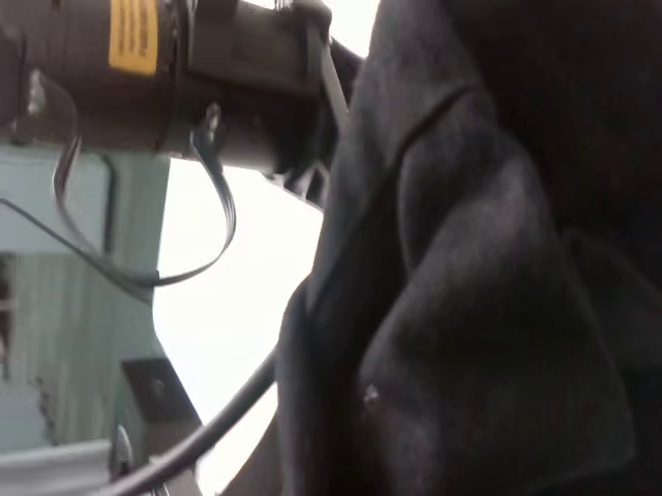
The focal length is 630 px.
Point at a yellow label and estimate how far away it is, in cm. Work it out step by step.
Position in the image: (133, 36)
Edges: (110, 38), (157, 38)
Apparent size = 157 - 110 = 47 px
Actual size ≈ 1.5 cm
Depth = focal length × actual size / apparent size = 630 × 1.5 / 47 = 20.1 cm
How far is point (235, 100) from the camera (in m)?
0.225
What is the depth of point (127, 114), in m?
0.213
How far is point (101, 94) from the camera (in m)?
0.207
